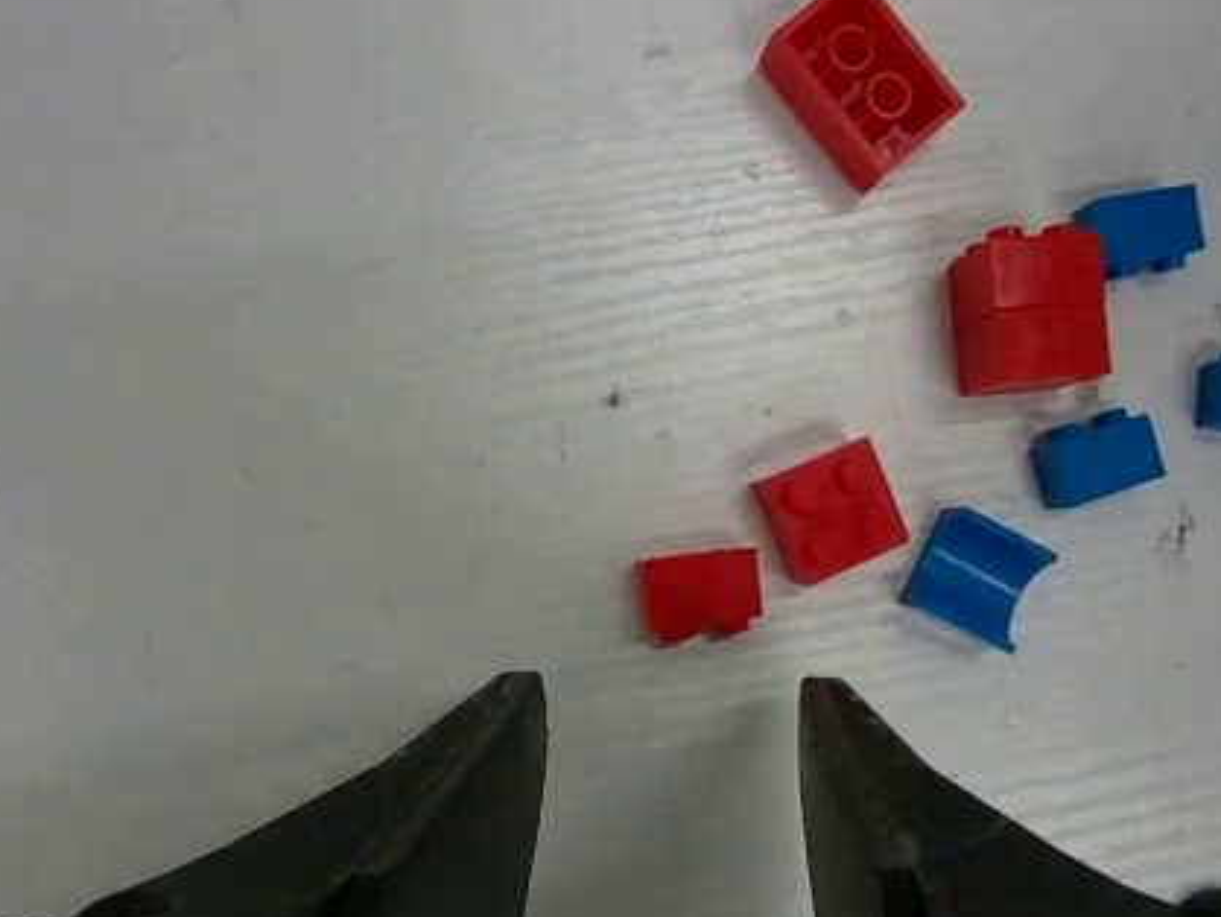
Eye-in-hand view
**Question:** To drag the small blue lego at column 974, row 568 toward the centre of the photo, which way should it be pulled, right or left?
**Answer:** left

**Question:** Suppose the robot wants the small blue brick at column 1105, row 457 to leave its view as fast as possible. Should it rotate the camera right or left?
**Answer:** left

